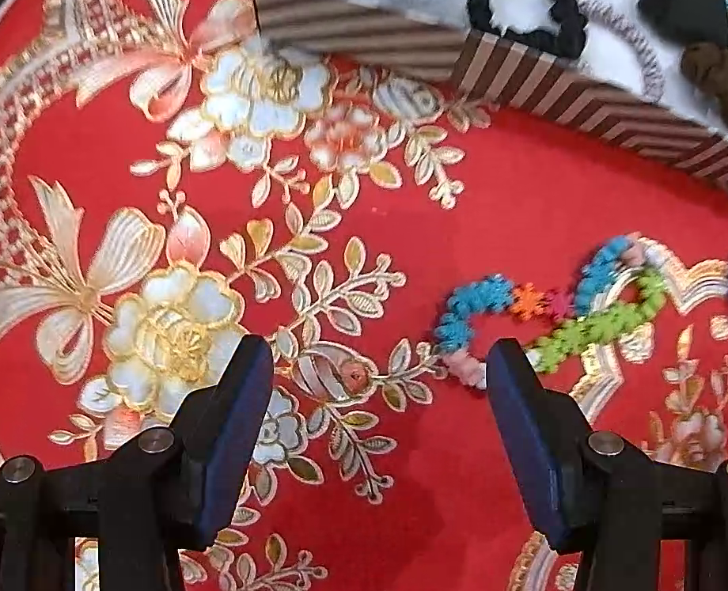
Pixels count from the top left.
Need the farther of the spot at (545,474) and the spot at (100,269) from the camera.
the spot at (100,269)
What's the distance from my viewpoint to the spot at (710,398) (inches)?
roughly 6.5in
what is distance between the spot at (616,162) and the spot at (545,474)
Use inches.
roughly 5.9in
